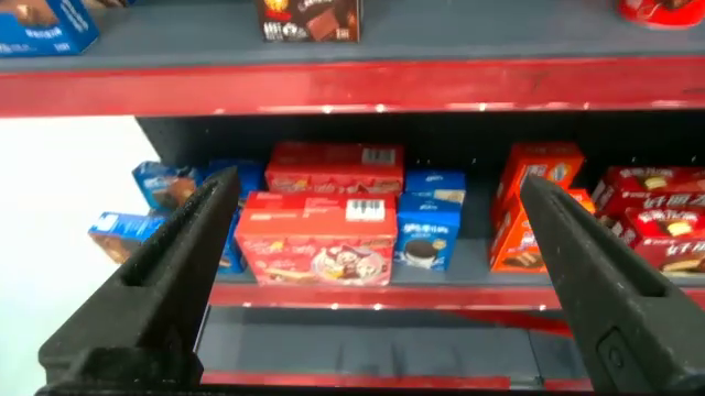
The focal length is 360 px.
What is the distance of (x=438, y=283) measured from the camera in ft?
2.105

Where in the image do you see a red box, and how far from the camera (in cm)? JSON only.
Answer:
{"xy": [320, 231], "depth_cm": 53.2}

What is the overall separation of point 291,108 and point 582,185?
0.690m

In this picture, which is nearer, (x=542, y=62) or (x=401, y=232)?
(x=542, y=62)

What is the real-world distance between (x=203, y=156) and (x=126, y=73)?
1.730ft

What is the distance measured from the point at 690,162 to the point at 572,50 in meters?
0.719

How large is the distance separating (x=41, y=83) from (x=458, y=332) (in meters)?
1.026

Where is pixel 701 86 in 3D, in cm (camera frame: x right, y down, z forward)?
(29.4, -9.9, 29.9)

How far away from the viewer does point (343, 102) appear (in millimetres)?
319

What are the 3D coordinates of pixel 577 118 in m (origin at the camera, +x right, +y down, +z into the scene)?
(0.449, -0.169, 0.706)

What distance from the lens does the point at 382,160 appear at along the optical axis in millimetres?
627

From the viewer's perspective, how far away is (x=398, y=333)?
1022 millimetres

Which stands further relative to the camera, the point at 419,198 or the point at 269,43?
the point at 419,198

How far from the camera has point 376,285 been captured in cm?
63.6

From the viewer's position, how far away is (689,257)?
0.560 m

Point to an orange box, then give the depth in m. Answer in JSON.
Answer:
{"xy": [518, 245], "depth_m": 0.580}

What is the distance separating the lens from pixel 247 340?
1.027 m

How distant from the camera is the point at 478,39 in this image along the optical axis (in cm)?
32.5

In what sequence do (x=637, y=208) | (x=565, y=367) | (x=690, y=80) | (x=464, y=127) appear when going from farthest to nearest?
(x=565, y=367) → (x=464, y=127) → (x=637, y=208) → (x=690, y=80)
